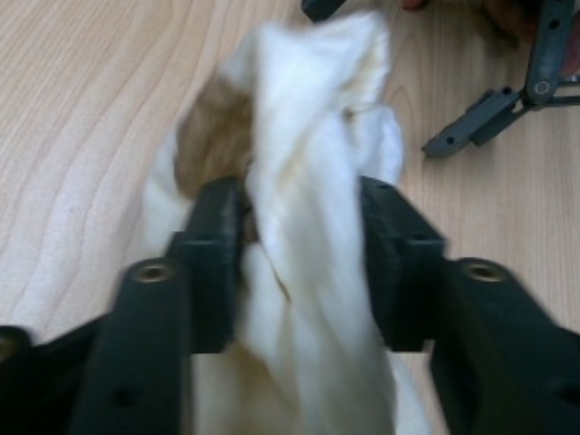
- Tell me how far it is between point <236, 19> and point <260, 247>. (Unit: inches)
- They're about 6.3 in apart.
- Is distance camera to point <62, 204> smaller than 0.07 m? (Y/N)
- N.
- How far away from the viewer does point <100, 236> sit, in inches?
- 5.8 in.
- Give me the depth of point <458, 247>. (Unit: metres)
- It's about 0.177 m away.
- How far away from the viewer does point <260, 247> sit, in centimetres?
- It's 9.3 cm away.
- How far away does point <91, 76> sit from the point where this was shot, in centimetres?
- Approximately 17.5 cm.
